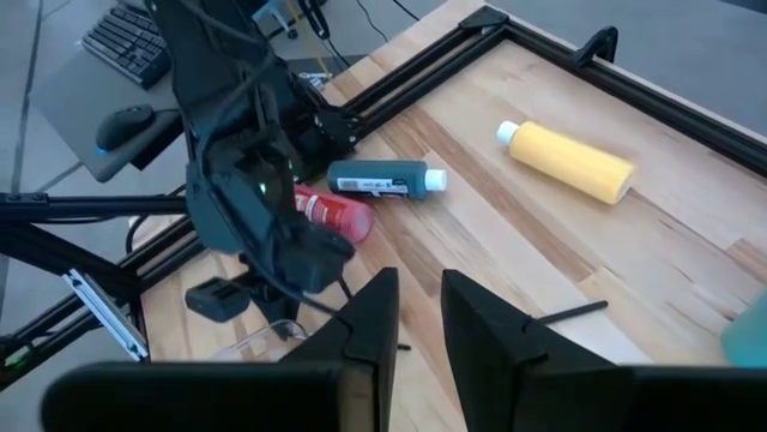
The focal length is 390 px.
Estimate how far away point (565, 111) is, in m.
0.533
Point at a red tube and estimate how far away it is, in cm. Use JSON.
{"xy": [333, 215], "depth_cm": 51.1}
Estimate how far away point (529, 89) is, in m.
0.572
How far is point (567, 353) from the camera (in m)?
0.062
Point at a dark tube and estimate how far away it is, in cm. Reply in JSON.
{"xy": [382, 180], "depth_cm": 51.5}
